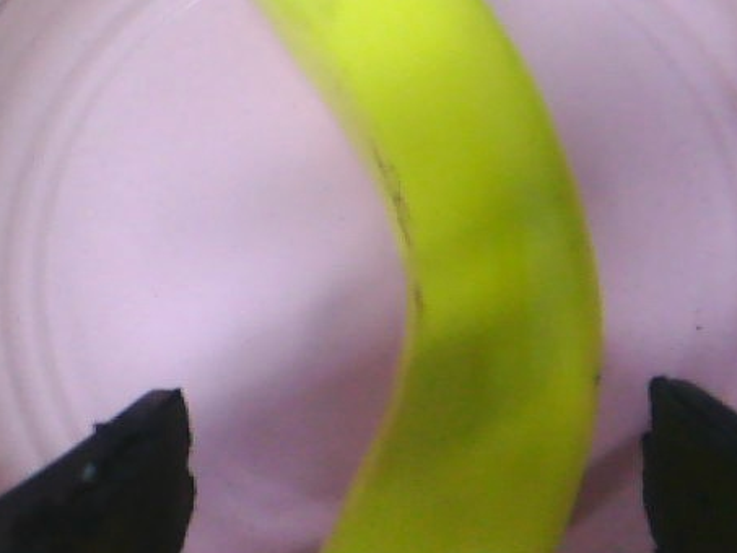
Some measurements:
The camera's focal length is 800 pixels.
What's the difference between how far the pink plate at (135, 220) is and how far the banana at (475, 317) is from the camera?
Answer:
roughly 5.5cm
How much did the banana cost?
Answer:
Can't tell from the photo
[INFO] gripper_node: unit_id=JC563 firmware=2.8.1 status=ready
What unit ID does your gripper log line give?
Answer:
The log line gives the unit ID as JC563.
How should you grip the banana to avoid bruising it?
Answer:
Gently, with light pressure around its middle
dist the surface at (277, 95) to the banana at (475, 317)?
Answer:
roughly 8.7cm
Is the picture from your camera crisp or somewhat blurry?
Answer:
Somewhat blurry
